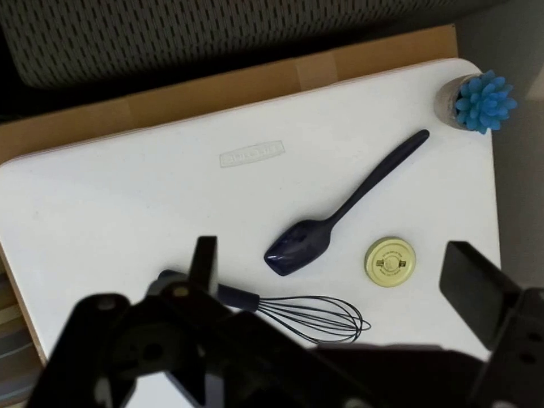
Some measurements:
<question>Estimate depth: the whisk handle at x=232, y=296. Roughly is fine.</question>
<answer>I'd estimate 51 cm.</answer>
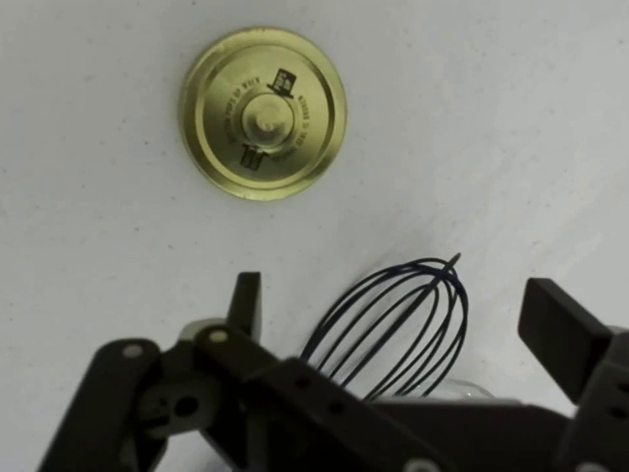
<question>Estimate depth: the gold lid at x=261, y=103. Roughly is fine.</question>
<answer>I'd estimate 18 cm.</answer>
